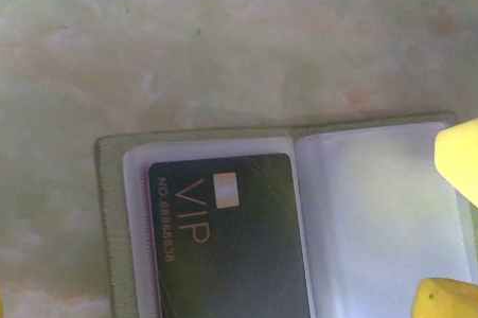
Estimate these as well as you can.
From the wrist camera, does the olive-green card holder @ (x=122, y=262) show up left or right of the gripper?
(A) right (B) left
(B)

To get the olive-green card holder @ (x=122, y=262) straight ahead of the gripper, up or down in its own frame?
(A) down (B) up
(A)

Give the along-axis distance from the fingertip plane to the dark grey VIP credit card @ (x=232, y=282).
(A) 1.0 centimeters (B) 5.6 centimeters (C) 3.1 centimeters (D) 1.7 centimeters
(C)

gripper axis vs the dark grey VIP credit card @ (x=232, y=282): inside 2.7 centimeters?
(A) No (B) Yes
(A)

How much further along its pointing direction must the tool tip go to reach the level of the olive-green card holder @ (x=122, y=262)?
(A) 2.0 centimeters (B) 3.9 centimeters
(B)

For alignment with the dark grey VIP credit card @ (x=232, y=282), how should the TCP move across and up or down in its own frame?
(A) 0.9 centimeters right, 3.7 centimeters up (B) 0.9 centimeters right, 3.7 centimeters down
(B)

